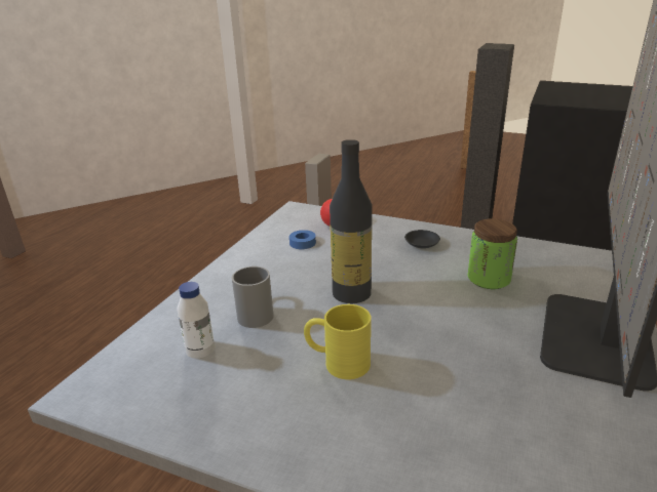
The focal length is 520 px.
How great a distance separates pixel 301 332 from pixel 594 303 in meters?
0.54

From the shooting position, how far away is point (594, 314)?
911 millimetres

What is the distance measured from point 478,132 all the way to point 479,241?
59.66 inches

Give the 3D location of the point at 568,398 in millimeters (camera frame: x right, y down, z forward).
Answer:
(351, 224, 749)

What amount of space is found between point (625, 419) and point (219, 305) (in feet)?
2.28

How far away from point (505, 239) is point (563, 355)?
9.36 inches

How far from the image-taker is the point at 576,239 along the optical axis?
2351 mm

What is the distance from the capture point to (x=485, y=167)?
2.41 meters

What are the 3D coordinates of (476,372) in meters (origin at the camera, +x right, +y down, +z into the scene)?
(0.231, 0.198, 0.805)

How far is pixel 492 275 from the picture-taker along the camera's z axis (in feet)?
3.25

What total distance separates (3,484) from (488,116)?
7.476 feet

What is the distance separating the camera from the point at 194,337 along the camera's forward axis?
2.767 ft

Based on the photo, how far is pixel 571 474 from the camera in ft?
2.09

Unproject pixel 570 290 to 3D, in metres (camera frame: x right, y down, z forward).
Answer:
(0.472, 0.087, 0.998)

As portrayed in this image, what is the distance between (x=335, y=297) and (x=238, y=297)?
7.53 inches

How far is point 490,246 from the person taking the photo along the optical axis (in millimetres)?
964

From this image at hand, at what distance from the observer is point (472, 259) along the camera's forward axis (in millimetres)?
1009

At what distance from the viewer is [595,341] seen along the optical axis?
0.84 meters
